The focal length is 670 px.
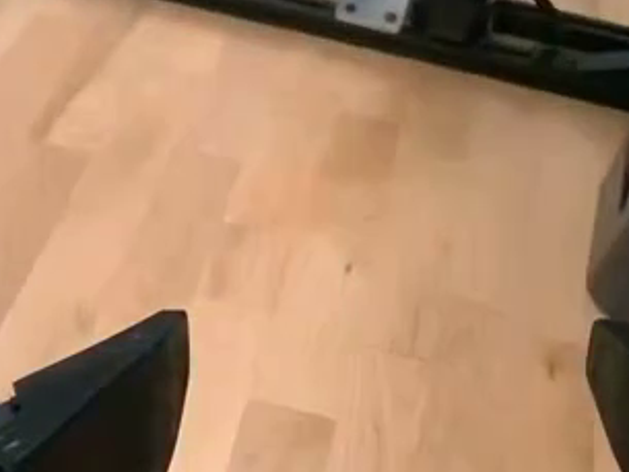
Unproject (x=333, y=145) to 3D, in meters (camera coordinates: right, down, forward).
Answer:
(0.013, -0.061, 0.453)

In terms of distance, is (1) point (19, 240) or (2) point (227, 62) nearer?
(1) point (19, 240)

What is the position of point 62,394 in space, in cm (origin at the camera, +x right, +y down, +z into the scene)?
(-2.8, 1.8, 7.6)

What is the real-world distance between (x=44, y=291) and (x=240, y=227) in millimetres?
117

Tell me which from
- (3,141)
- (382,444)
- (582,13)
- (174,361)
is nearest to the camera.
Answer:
(174,361)

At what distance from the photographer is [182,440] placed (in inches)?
13.42

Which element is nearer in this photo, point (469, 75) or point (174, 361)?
point (174, 361)

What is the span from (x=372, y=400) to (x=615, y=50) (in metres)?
0.34

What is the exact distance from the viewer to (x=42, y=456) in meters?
0.06

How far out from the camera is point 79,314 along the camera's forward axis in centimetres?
37.3

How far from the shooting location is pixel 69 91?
45.8cm

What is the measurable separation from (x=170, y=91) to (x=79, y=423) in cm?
42.0

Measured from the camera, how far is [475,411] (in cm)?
36.1

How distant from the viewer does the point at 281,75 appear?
483 mm

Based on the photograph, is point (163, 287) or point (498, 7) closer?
point (163, 287)

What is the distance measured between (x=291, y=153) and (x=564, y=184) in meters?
0.19

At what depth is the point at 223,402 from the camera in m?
0.35

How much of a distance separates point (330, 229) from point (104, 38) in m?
0.23

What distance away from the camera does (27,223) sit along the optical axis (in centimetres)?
40.1

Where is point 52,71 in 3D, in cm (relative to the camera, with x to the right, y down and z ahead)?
(-18.1, -11.4, 46.7)

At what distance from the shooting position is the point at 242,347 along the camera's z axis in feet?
1.22

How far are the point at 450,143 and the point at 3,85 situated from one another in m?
0.31

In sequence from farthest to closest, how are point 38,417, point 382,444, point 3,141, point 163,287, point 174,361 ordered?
point 3,141 → point 163,287 → point 382,444 → point 174,361 → point 38,417
